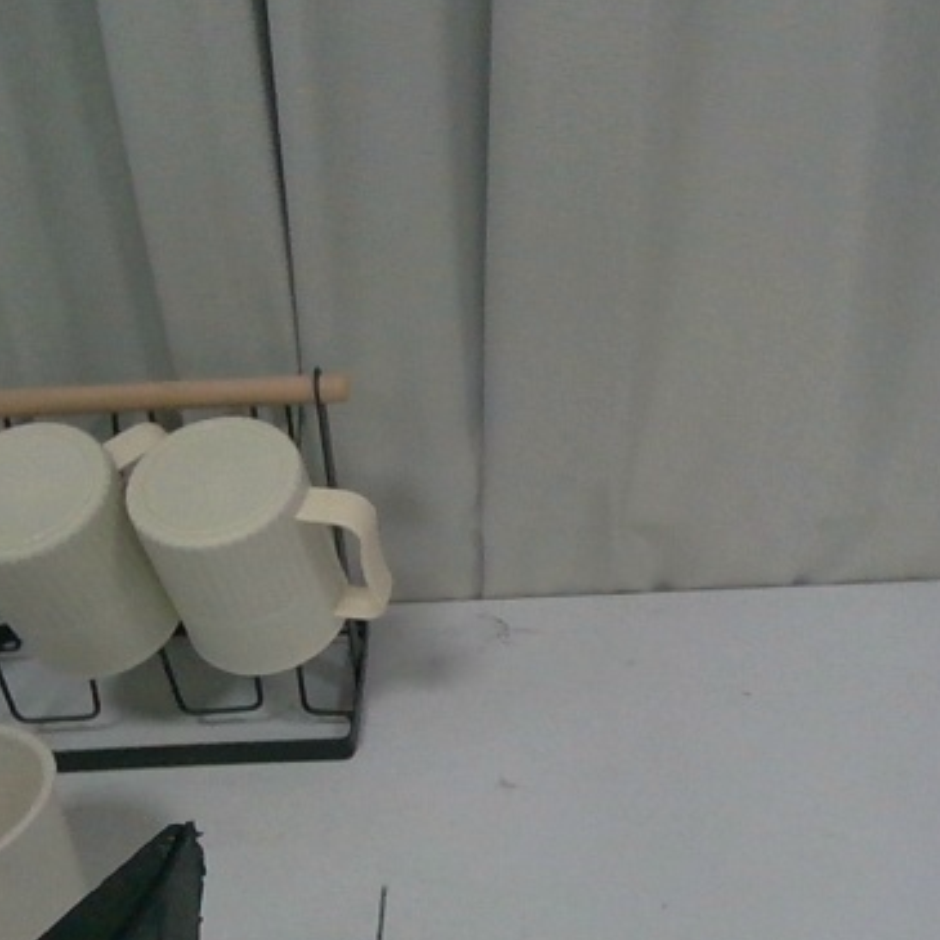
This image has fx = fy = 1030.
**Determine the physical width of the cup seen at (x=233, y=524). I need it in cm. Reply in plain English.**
The estimated width of the cup seen at (x=233, y=524) is 8.8cm.

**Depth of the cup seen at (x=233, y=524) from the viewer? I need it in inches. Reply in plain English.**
The cup seen at (x=233, y=524) sits 16.4in from the camera.

